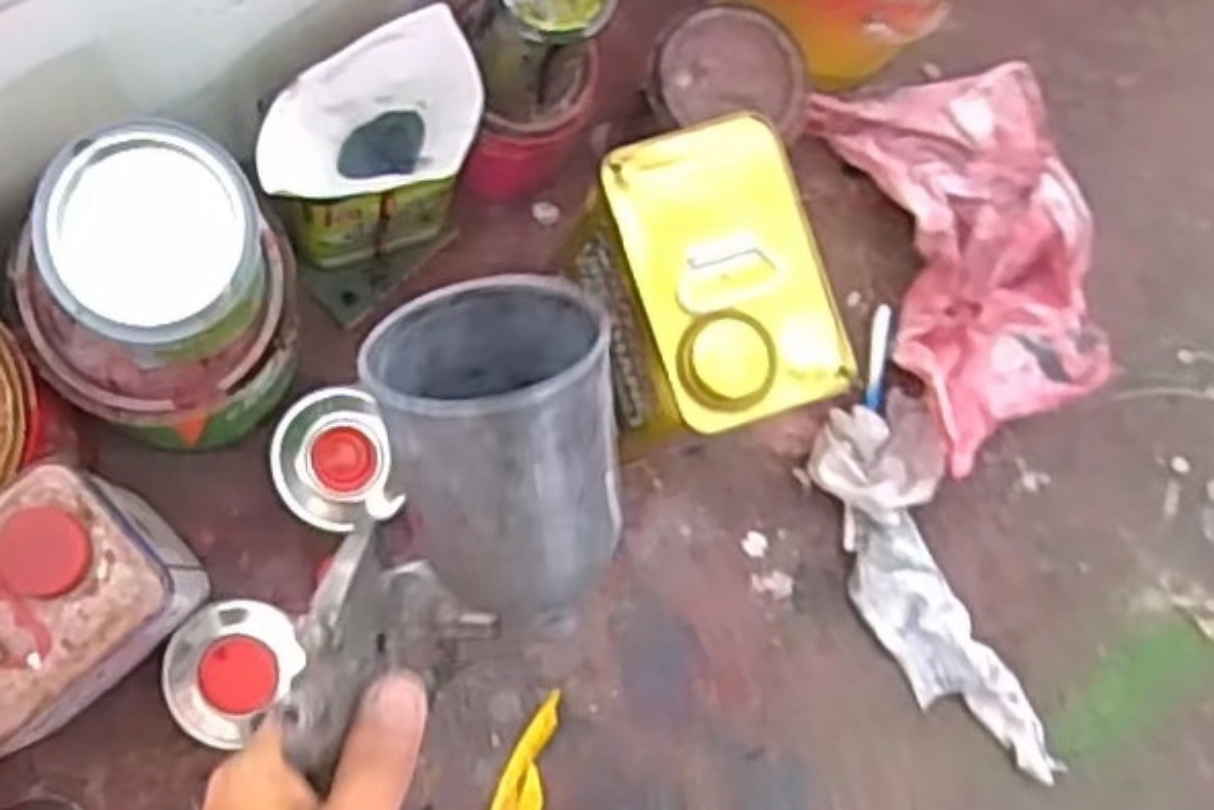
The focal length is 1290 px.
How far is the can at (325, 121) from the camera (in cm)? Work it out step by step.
Edges: (261, 191), (478, 66)
True size ≈ 16.6 cm
Size in the image = √((478 − 261)² + (191 − 66)²) = 250 px
Distance from the camera = focal length × true size / size in the image = 1290 × 16.6 / 250 = 85.7 cm
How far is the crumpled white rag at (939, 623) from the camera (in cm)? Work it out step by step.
Edges: (905, 397), (1046, 784)
True size ≈ 30.6 cm
Size in the image = √((1046 − 905)² + (784 − 397)²) = 412 px
Distance from the camera = focal length × true size / size in the image = 1290 × 30.6 / 412 = 95.8 cm
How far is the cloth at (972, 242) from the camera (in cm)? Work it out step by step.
Edges: (826, 95), (965, 477)
True size ≈ 30.2 cm
Size in the image = √((965 − 826)² + (477 − 95)²) = 407 px
Distance from the camera = focal length × true size / size in the image = 1290 × 30.2 / 407 = 95.7 cm
